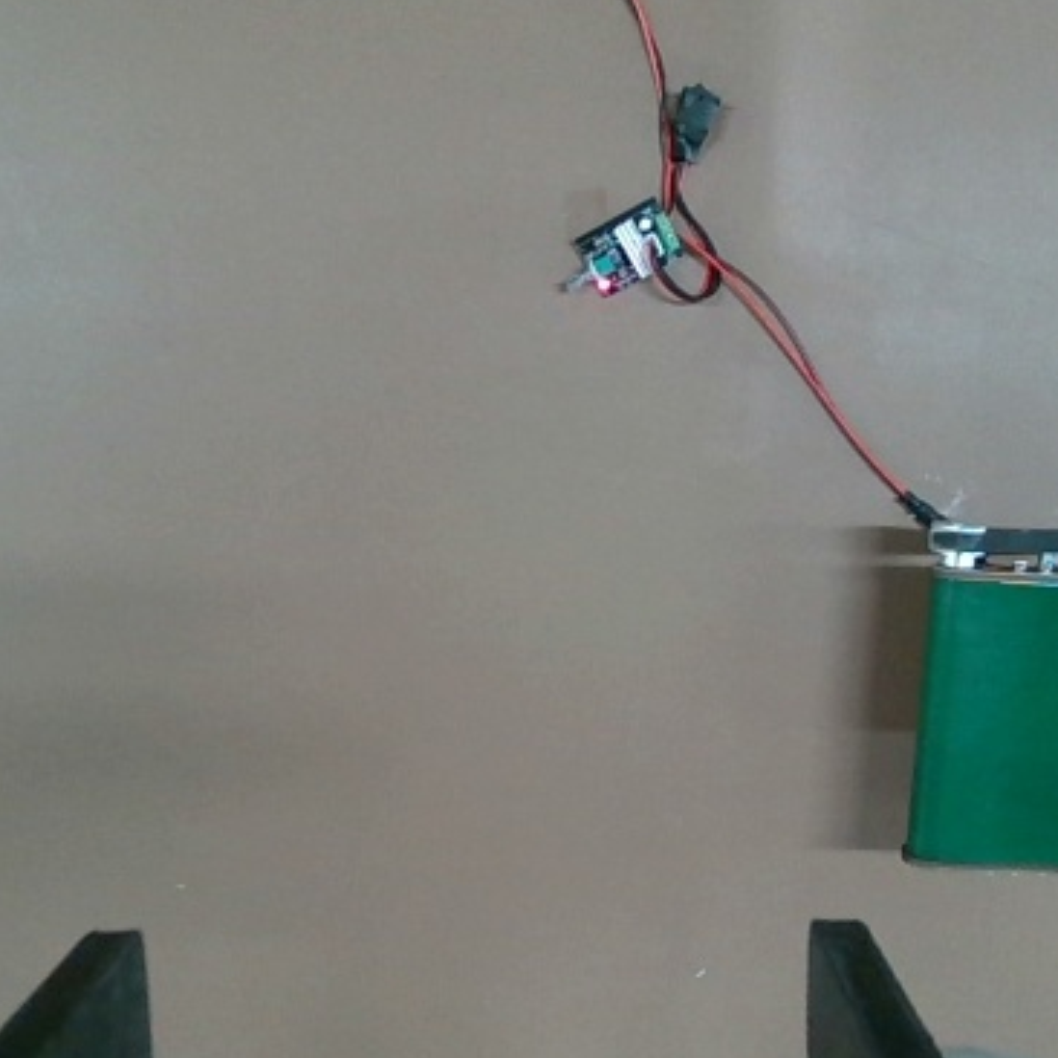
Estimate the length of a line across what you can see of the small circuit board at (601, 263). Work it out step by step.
Actual size ~ 6.4 cm
Endpoints: (564, 284), (671, 225)
Size in pixels = sqrt((671 - 564)**2 + (284 - 225)**2) = 122 px
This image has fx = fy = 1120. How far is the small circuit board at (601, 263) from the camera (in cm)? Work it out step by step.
Distance = focal length * actual size / size in pixels = 1120 * 6.4 / 122 = 58.8 cm
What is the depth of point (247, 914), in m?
0.641
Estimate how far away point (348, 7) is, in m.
0.584
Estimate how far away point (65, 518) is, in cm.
61.0
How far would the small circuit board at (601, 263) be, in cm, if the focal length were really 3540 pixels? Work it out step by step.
Distance = focal length * actual size / size in pixels = 3540 * 6.4 / 122 = 185.7 cm
